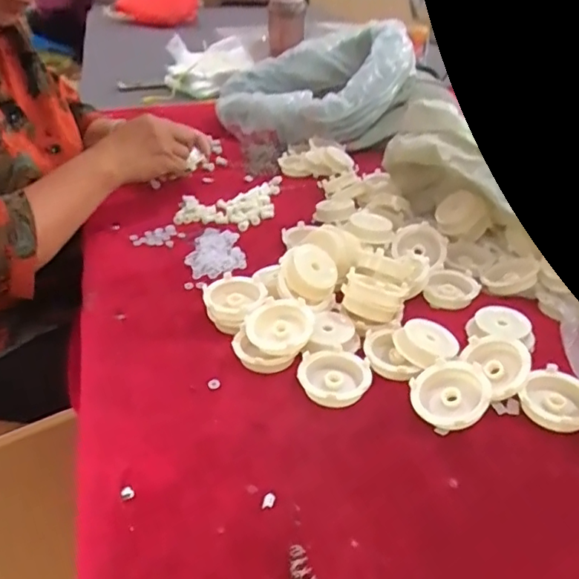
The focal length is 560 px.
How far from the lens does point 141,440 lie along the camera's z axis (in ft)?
1.33

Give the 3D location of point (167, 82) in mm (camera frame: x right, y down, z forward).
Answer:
(-292, -495, 1332)

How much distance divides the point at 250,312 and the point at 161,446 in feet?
0.48

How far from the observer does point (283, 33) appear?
122.2 centimetres

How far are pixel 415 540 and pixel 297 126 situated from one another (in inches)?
28.13

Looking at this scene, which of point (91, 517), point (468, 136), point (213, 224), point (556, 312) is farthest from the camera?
point (213, 224)

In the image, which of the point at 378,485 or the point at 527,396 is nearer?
the point at 378,485

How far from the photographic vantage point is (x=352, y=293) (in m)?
0.51

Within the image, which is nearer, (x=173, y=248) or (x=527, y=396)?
(x=527, y=396)

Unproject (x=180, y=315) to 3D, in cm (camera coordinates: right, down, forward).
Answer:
(-10.5, 2.5, 53.8)

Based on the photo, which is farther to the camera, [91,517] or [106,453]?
[106,453]

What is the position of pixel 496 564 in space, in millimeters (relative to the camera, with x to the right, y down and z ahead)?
(124, 165, 333)

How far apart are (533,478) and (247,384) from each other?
0.727ft

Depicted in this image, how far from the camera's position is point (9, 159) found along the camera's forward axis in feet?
2.22

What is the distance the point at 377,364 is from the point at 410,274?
0.13 metres

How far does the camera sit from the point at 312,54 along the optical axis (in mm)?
1057

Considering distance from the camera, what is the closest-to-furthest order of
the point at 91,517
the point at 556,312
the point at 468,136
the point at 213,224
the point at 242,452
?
the point at 91,517 → the point at 242,452 → the point at 556,312 → the point at 468,136 → the point at 213,224

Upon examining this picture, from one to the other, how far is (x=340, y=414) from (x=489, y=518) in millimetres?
128

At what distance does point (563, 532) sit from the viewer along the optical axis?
349 mm

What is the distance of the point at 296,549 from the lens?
0.33 m

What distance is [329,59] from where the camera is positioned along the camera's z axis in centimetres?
103.9

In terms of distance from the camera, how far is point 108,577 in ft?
1.06

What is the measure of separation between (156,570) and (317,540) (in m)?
0.10
